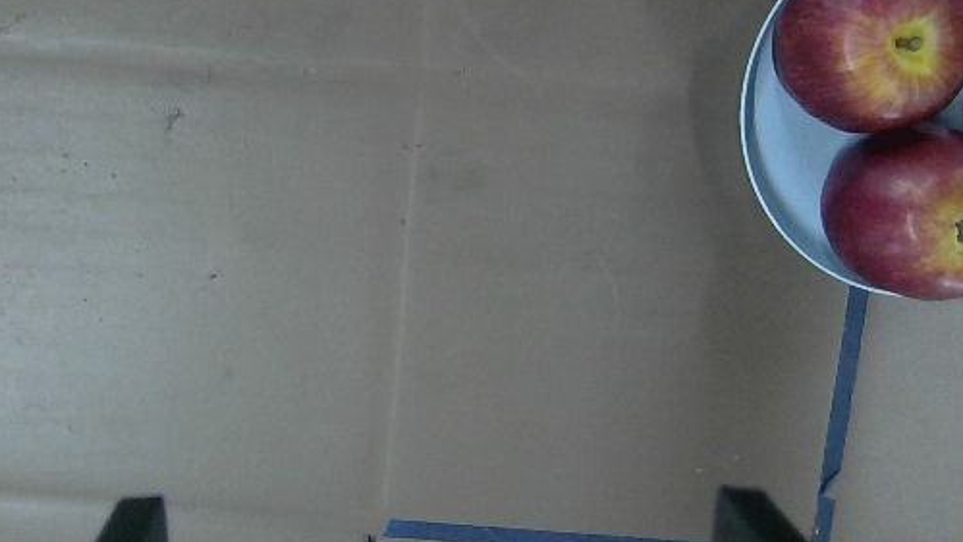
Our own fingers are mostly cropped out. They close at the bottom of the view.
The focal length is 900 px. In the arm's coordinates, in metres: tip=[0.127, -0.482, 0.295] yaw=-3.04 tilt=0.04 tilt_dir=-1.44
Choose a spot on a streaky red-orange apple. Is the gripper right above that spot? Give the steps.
Streaky red-orange apple: pixel (877, 37)
Going straight down, the gripper lands at: (399, 273)
Offset right in the picture ~ 0.198 m
Offset up in the picture ~ 0.104 m
Picture right, in the arm's axes = (cos(yaw), sin(yaw)) = (cos(-3.04), sin(-3.04)) = (-0.995, -0.101)
Picture up, in the arm's axes = (-sin(yaw), cos(yaw)) = (0.101, -0.995)
Move = offset right * picture right + offset up * picture up = 0.198 * (-0.995, -0.101) + 0.104 * (0.101, -0.995) = (-0.187, -0.123) m
Goal = tip + move = (0.127, -0.482) + (-0.187, -0.123) = (-0.060, -0.605) m
Distance to move = sqrt((-0.187)**2 + (-0.123)**2) = 0.224 m
Lined up (within 0.02 m)? 0.224 >= 0.02, so no
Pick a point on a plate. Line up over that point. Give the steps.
Plate: pixel (792, 151)
Going straight down, the gripper lands at: (399, 273)
Offset right in the picture ~ 0.193 m
Offset up in the picture ~ 0.056 m
Picture right, in the arm's axes = (cos(yaw), sin(yaw)) = (cos(-3.04), sin(-3.04)) = (-0.995, -0.101)
Picture up, in the arm's axes = (-sin(yaw), cos(yaw)) = (0.101, -0.995)
Move = offset right * picture right + offset up * picture up = 0.193 * (-0.995, -0.101) + 0.056 * (0.101, -0.995) = (-0.186, -0.075) m
Goal = tip + move = (0.127, -0.482) + (-0.186, -0.075) = (-0.059, -0.557) m
Distance to move = sqrt((-0.186)**2 + (-0.075)**2) = 0.201 m
Lined up already (within 0.02 m)? 0.201 >= 0.02, so no
